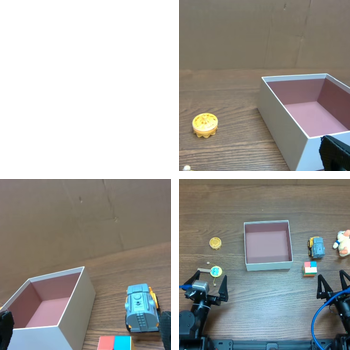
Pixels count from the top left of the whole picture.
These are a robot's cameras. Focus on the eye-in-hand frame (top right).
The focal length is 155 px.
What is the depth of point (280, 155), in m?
0.290
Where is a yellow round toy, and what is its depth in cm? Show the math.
Pixel: (205, 124)
Edge pixels: (192, 125), (217, 125)
Span in the image = 217 − 192 = 25 px
Actual span ≈ 5.0 cm
Distance from the camera = focal length × actual span / span in the image = 155 × 5.0 / 25 = 31.0 cm
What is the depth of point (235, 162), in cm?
26.9
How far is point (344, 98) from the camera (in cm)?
36.6
